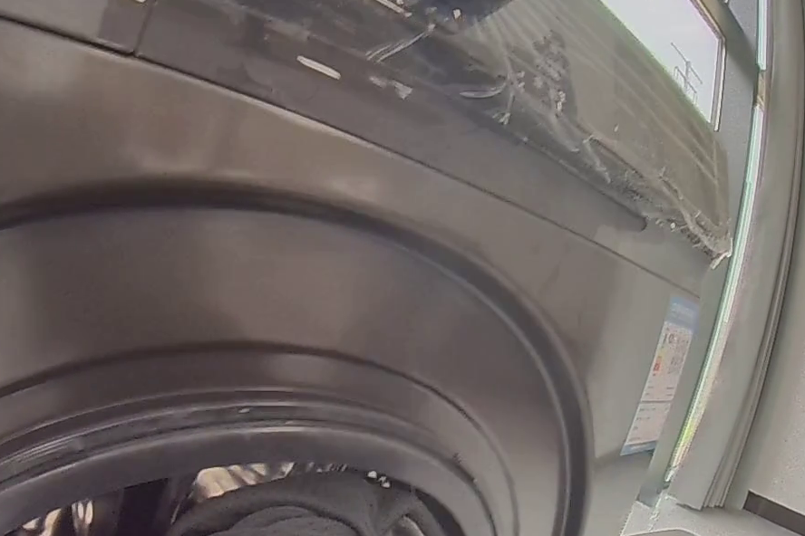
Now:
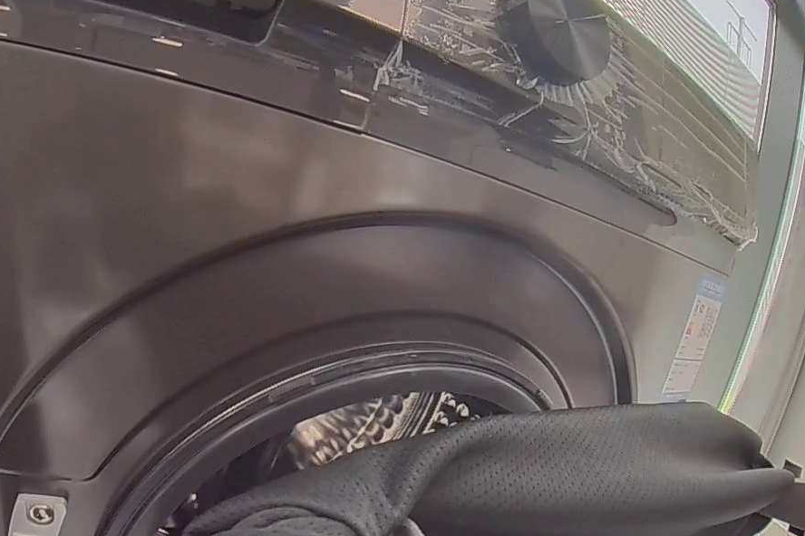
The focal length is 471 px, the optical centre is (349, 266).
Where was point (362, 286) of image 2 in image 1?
[155, 300]
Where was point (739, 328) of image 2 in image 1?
[696, 361]
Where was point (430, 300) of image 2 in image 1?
[273, 325]
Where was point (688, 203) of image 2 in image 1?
[652, 200]
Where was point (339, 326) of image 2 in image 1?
[125, 361]
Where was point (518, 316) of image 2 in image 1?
[421, 351]
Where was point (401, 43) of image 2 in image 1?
out of view
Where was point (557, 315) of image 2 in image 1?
[480, 350]
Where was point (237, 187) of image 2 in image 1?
out of view
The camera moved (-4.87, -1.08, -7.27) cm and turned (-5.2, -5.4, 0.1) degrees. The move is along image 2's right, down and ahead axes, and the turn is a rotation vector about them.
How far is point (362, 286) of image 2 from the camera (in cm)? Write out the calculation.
Match in image 1: (155, 300)
Lens distortion: too large to triangulate
Depth by eye ≈ 20.7 cm
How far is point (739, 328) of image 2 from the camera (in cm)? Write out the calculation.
Match in image 1: (696, 361)
Lens distortion: too large to triangulate
Depth by eye ≈ 154.0 cm
